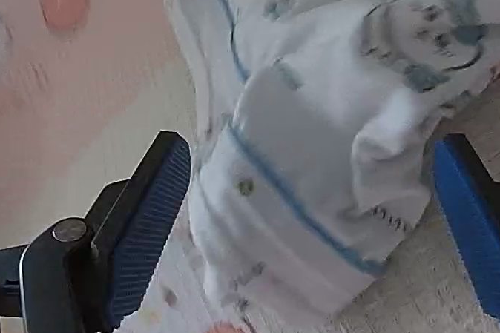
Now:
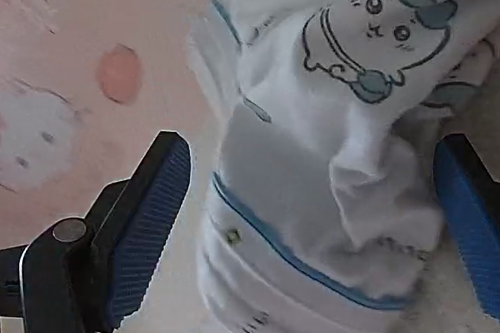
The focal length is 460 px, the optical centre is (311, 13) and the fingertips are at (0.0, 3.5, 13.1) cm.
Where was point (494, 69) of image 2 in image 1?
[488, 87]
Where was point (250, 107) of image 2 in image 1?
[283, 71]
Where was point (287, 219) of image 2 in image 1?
[302, 179]
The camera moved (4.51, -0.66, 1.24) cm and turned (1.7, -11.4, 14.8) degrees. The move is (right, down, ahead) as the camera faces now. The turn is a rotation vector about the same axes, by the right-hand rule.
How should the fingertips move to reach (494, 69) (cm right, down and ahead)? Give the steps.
In image 1: (488, 87)
Lens distortion: significant, but it mostly cancels in the depth
Corrected for the turn = (488, 87) rotated by (-1.7, 11.4, -14.8) degrees = (621, 44)
Parallax in x = 621 - 494 = 127 px
Pixels from centre = 621 - 311 = 310 px
Depth = (focal length × move right - pixels from centre × move ahead) / parallax = (460 × 4.51 - 310 × 1.24) / 127 = (2074.6 - 384.4) / 127 = 1690.2 / 127 = 13.3 cm
Right of the camera ≈ 5.6 cm
Down from the camera ≈ 1.7 cm
Offset = (right, down, depth) - fingertips = (5.6, 1.7, 13.3) - (0.0, 3.5, 13.1) = (5.6, -1.8, 0.2) cm
Between the fingers? no
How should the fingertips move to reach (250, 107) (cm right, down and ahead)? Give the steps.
In image 1: (283, 71)
Lens distortion: small
Corrected for the turn = (283, 71) rotated by (-1.7, 11.4, -14.8) degrees = (392, 79)
Parallax in x = 392 - 250 = 142 px
Pixels from centre = 392 - 311 = 81 px
Depth = (focal length × move right - pixels from centre × move ahead) / parallax = (460 × 4.51 - 81 × 1.24) / 142 = (2074.6 - 100.44) / 142 = 1974.16 / 142 = 13.9 cm
Right of the camera = (x - centre x) × depth / focal length = (250 - 311) × 13.9 / 460 = -1.8 cm
Down from the camera = (y - centre y) × depth / focal length = (107 - 13) × 13.9 / 460 = 2.8 cm
Offset = (right, down, depth) - fingertips = (-1.8, 2.8, 13.9) - (0.0, 3.5, 13.1) = (-1.8, -0.7, 0.8) cm
Between the fingers? maybe
